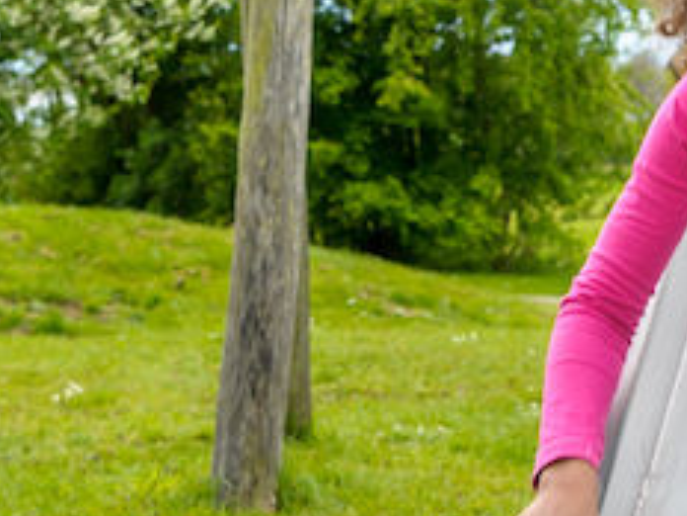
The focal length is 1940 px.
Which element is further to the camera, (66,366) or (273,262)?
(66,366)

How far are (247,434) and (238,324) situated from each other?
33 centimetres

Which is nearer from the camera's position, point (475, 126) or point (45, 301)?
point (45, 301)

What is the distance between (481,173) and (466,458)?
38.2 feet

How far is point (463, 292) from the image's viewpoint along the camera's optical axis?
13.7 m

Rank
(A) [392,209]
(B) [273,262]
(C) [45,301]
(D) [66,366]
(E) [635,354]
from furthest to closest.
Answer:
(A) [392,209] > (C) [45,301] > (D) [66,366] > (B) [273,262] > (E) [635,354]

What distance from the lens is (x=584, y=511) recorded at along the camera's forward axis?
218 cm

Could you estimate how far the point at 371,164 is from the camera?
60.0 ft

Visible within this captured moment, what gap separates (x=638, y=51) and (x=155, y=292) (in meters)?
8.85

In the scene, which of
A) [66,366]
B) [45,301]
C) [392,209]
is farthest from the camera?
[392,209]

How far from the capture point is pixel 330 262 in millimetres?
13874

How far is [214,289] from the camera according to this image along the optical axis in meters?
12.2

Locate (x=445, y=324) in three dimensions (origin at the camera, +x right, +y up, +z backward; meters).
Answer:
(0.65, -0.43, -12.45)

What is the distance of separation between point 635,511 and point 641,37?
1681 cm

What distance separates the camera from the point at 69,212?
13.1 metres

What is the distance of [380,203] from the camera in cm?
1768

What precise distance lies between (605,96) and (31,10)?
575cm

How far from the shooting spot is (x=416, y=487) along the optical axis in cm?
618

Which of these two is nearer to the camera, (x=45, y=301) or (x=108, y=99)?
(x=45, y=301)

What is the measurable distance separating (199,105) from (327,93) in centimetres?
119

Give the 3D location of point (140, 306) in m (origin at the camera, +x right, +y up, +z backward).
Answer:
(-1.20, -0.29, -11.79)

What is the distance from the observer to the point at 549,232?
748 inches

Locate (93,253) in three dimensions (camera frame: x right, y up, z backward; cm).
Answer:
(-157, 3, -1250)
